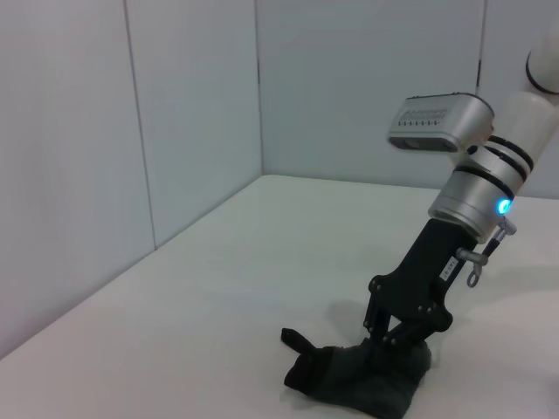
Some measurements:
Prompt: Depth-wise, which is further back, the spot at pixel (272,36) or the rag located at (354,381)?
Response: spot at pixel (272,36)

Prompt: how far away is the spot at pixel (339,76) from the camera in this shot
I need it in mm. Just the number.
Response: 948

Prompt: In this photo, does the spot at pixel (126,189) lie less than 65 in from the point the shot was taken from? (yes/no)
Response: Yes.

